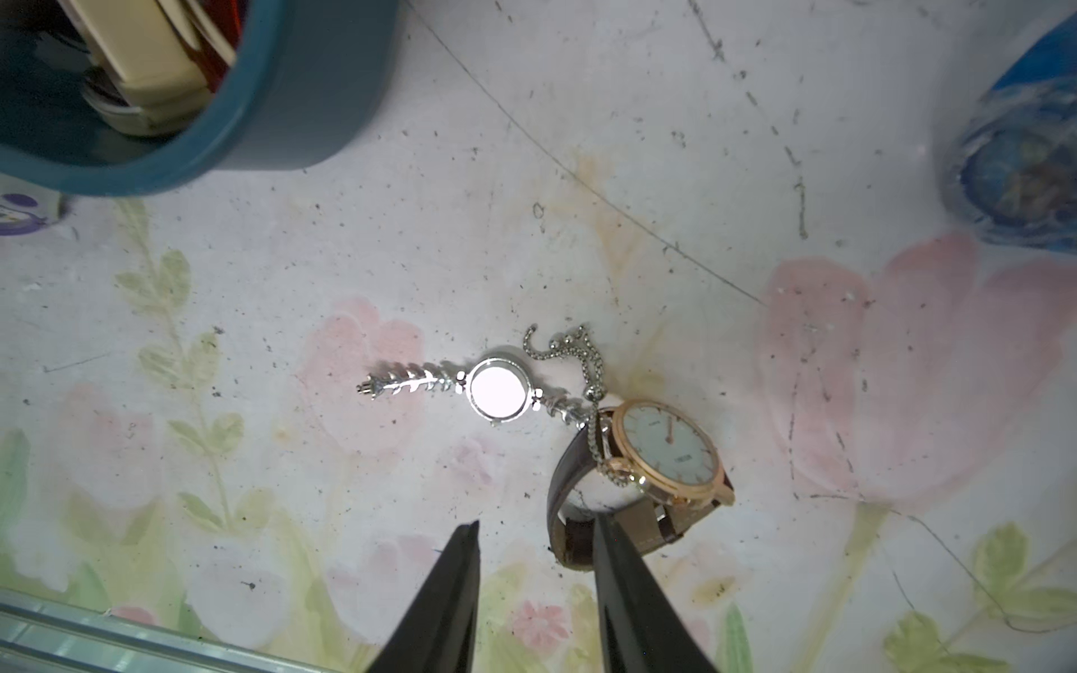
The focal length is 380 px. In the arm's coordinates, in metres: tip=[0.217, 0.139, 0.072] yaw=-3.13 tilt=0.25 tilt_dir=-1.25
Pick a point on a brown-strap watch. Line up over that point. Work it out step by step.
Brown-strap watch: pixel (666, 452)
Where the gripper would land: (546, 424)
Offset right in the image ≈ 0.041 m
Offset up in the image ≈ 0.005 m, after correcting for the viewing angle (in raw pixels, the point is below the landing spot)
Image right, in the arm's axes = (cos(yaw), sin(yaw)) = (cos(-3.13), sin(-3.13)) = (-1.000, -0.012)
Image up, in the arm's axes = (-sin(yaw), cos(yaw)) = (0.012, -1.000)
Move = offset right × image right + offset up × image up = 0.041 × (-1.000, -0.012) + 0.005 × (0.012, -1.000) = (-0.041, -0.005) m
Goal = tip + move = (0.217, 0.139) + (-0.041, -0.005) = (0.176, 0.134) m
Distance to move = √((-0.041)² + (-0.005)²) = 0.041 m
Lined up before the move (within 0.02 m)? 0.041 ≥ 0.02, so no
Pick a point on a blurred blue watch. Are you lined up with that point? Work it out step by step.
Blurred blue watch: pixel (500, 390)
Where the gripper would land: (546, 424)
Offset right in the image ≈ -0.018 m
Offset up in the image ≈ 0.016 m
Image right, in the arm's axes = (cos(yaw), sin(yaw)) = (cos(-3.13), sin(-3.13)) = (-1.000, -0.012)
Image up, in the arm's axes = (-sin(yaw), cos(yaw)) = (0.012, -1.000)
Move = offset right × image right + offset up × image up = -0.018 × (-1.000, -0.012) + 0.016 × (0.012, -1.000) = (0.018, -0.016) m
Goal = tip + move = (0.217, 0.139) + (0.018, -0.016) = (0.235, 0.123) m
Distance to move = √(0.018² + (-0.016)²) = 0.024 m
Lined up (within 0.02 m)? 0.024 ≥ 0.02, so no
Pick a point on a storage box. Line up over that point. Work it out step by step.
Storage box: pixel (302, 100)
Where the gripper would land: (546, 424)
Offset right in the image ≈ -0.058 m
Offset up in the image ≈ 0.100 m
Image right, in the arm's axes = (cos(yaw), sin(yaw)) = (cos(-3.13), sin(-3.13)) = (-1.000, -0.012)
Image up, in the arm's axes = (-sin(yaw), cos(yaw)) = (0.012, -1.000)
Move = offset right × image right + offset up × image up = -0.058 × (-1.000, -0.012) + 0.100 × (0.012, -1.000) = (0.059, -0.099) m
Goal = tip + move = (0.217, 0.139) + (0.059, -0.099) = (0.276, 0.040) m
Distance to move = √(0.059² + (-0.099)²) = 0.115 m
Lined up before the move (within 0.02 m)? 0.115 ≥ 0.02, so no
